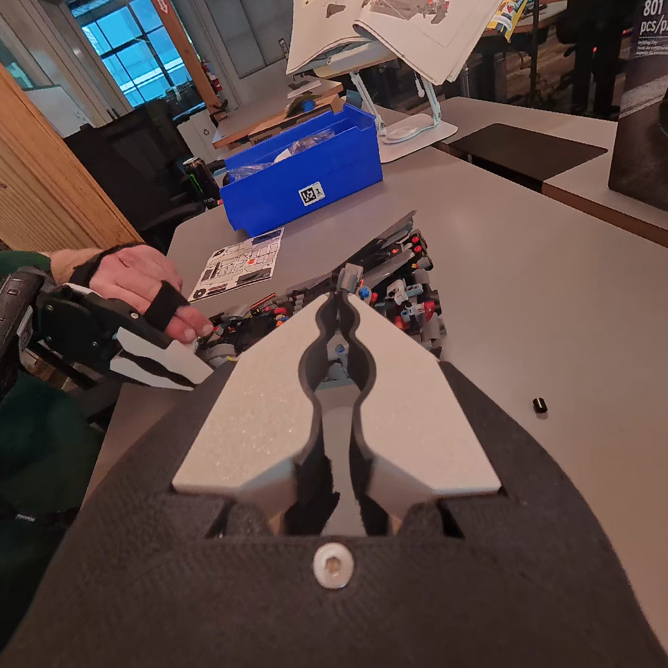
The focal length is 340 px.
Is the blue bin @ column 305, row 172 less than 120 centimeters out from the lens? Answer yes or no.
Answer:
yes
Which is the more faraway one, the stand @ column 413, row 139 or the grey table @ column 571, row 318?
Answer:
stand
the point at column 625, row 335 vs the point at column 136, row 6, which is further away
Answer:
point at column 136, row 6
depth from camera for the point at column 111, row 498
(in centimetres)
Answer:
6.3
